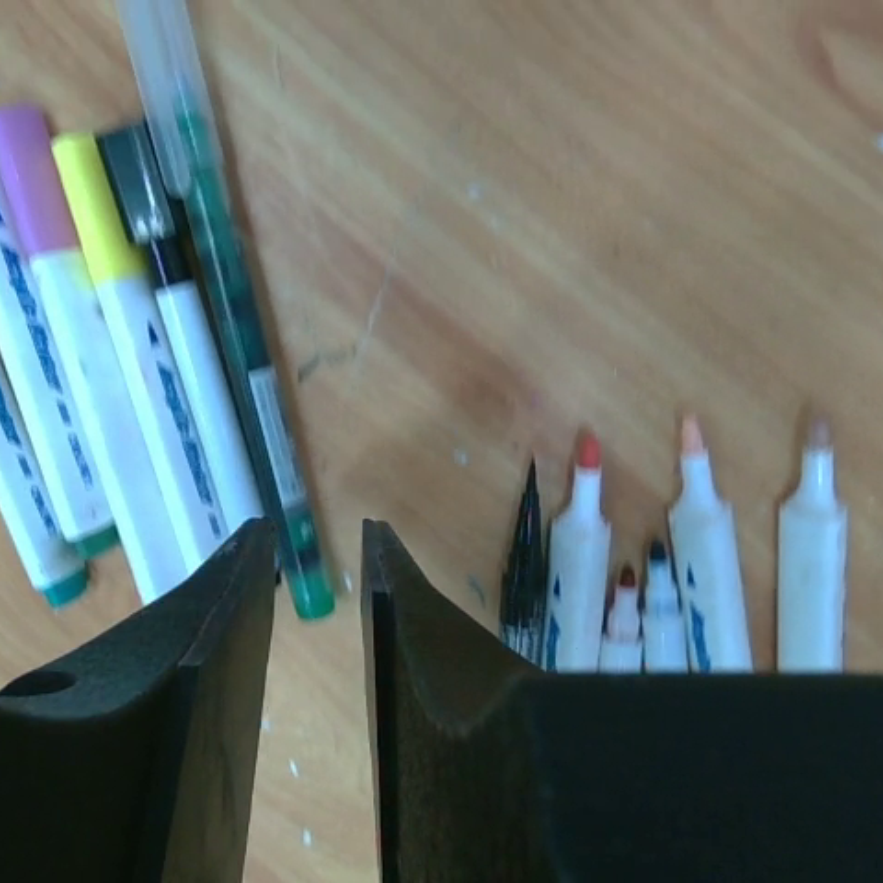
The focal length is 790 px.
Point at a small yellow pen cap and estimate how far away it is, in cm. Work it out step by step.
Pixel: (113, 258)
Edge pixels: (75, 134), (119, 277)
Apparent span = sqrt((119 - 75)**2 + (277 - 134)**2) = 150 px
Real span ~ 3.0 cm
Depth = focal length * real span / apparent span = 790 * 3.0 / 150 = 15.8 cm
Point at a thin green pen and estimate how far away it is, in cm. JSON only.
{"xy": [265, 422], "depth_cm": 16.9}
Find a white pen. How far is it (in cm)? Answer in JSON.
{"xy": [92, 516], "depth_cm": 18.2}
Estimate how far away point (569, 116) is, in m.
0.156
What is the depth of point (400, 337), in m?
0.171
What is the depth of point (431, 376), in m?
0.172
